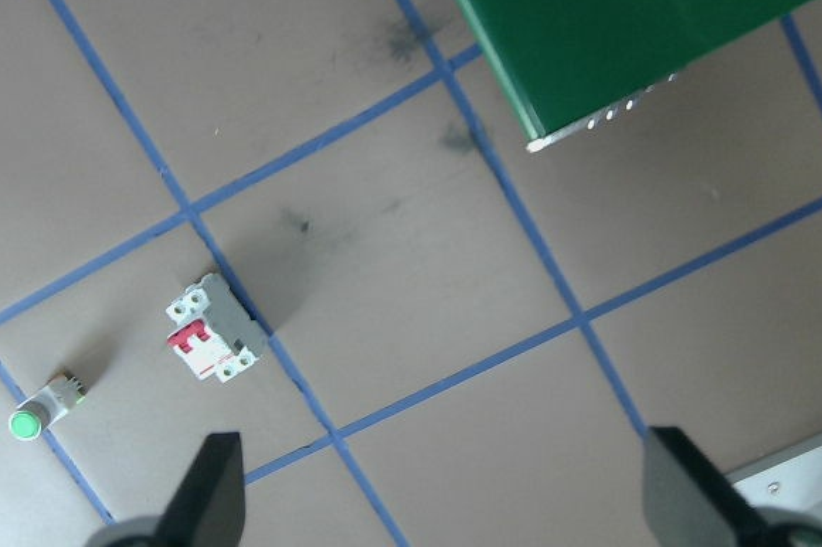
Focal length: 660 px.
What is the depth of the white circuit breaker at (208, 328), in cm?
53.4
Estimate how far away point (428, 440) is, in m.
0.584
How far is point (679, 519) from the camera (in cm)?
12.6
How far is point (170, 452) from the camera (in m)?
0.603
